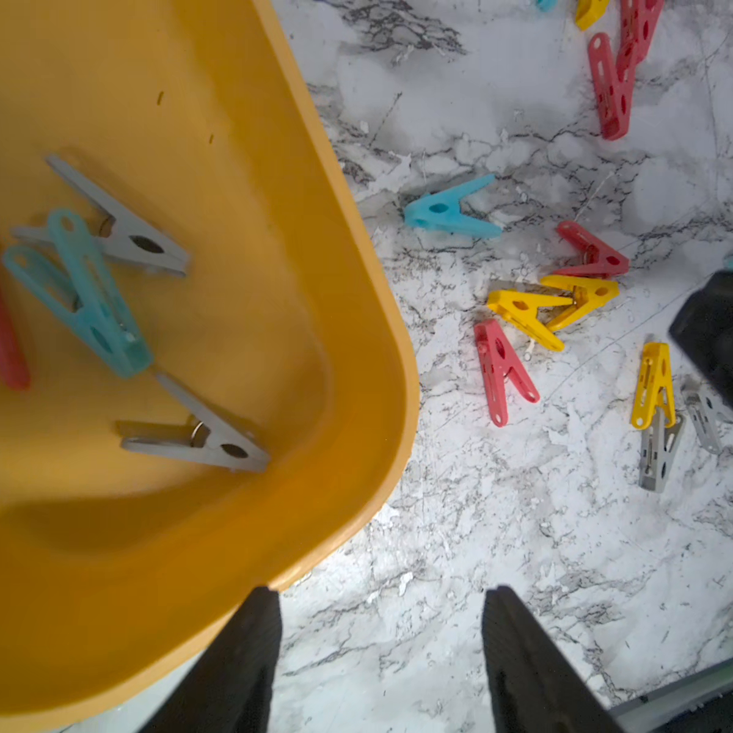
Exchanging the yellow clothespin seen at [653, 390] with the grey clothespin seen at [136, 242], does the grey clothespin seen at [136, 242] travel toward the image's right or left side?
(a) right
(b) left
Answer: a
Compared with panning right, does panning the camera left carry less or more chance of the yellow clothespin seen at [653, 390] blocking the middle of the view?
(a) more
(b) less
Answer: b
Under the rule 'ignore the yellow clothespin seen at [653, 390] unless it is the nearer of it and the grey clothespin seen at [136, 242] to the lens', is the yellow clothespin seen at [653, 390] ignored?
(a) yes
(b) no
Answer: a
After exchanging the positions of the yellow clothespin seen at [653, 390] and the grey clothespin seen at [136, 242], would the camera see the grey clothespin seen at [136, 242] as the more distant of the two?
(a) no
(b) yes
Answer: b
